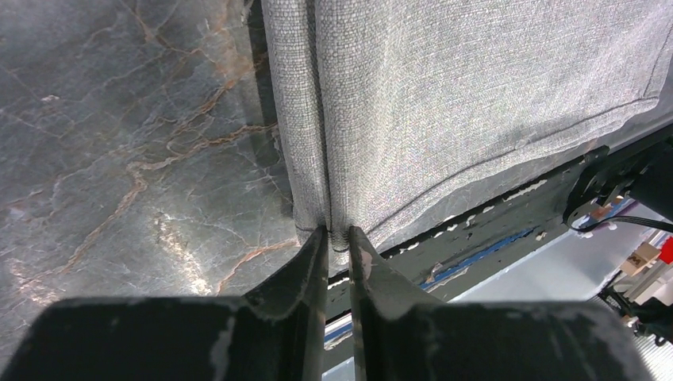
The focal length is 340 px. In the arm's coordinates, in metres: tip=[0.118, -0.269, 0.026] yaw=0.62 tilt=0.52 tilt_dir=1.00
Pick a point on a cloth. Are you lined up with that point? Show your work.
Cloth: at (433, 91)
Where the gripper would land: (336, 233)
Error right in the image ≈ 0.053 m
Error up in the image ≈ 0.049 m
Image right, in the arm's axes = (cos(yaw), sin(yaw)) = (cos(0.62), sin(0.62)) = (0.814, 0.581)
Image up, in the arm's axes = (-sin(yaw), cos(yaw)) = (-0.581, 0.814)
Move = error right × image right + error up × image up = 0.053 × (0.814, 0.581) + 0.049 × (-0.581, 0.814) = (0.015, 0.071) m
New position = tip + move = (0.118, -0.269) + (0.015, 0.071) = (0.133, -0.198) m
Length of the move = √(0.015² + 0.071²) = 0.073 m
Lined up (within 0.02 m)? 0.073 ≥ 0.02, so no
